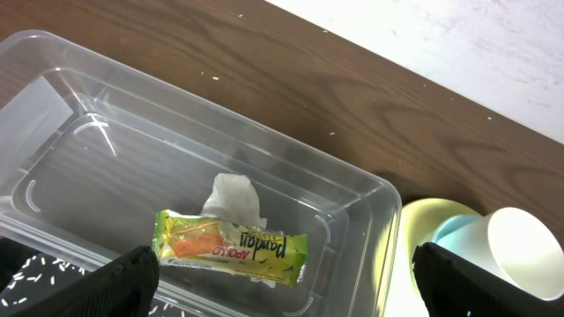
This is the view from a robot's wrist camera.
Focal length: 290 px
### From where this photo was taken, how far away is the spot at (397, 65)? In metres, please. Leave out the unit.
0.442

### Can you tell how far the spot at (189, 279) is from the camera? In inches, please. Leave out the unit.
10.2

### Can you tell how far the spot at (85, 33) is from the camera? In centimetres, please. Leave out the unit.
34.9

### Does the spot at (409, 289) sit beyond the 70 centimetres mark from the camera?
no

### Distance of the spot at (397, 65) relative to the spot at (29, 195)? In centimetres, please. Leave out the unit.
48.3

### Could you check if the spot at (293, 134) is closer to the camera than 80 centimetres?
yes

